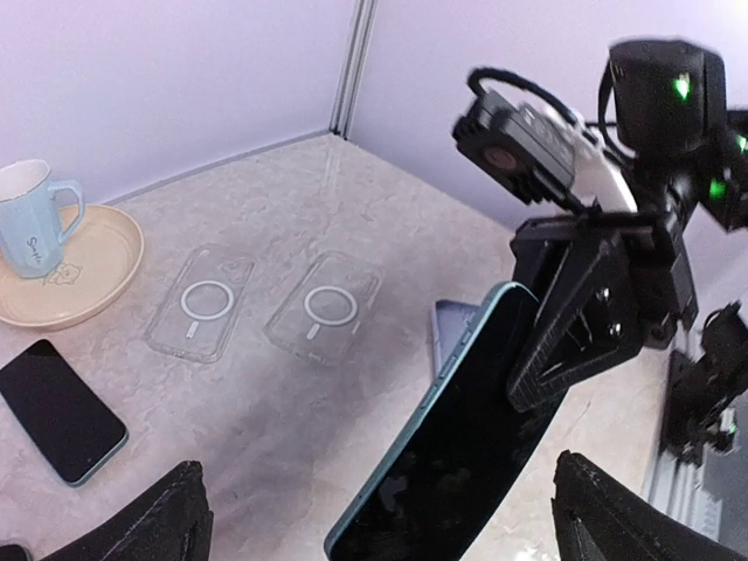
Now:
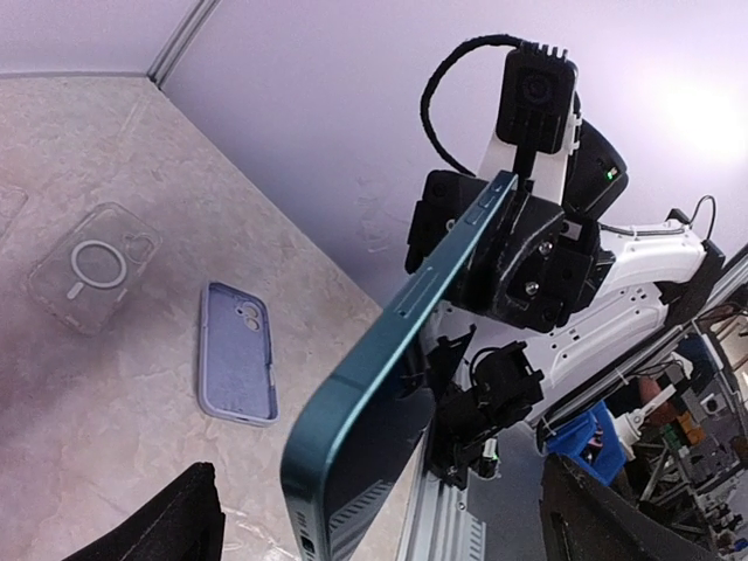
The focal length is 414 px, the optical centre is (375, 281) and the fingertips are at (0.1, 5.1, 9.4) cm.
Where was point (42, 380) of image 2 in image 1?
[293, 409]
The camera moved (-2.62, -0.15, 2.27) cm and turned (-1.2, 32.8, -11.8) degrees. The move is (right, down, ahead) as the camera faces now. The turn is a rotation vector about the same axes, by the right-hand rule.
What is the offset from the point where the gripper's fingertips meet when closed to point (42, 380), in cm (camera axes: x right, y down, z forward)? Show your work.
Same point in image 1: (293, 409)
Lens distortion: too large to triangulate
Depth by eye ≈ 21.4 cm
Right of the camera ≈ -22.9 cm
Down from the camera ≈ 6.8 cm
Offset = (right, down, depth) - fingertips = (-22.9, 6.8, 21.4) - (0.1, 5.1, 9.4) = (-23.0, 1.7, 12.0) cm
Between the fingers? no
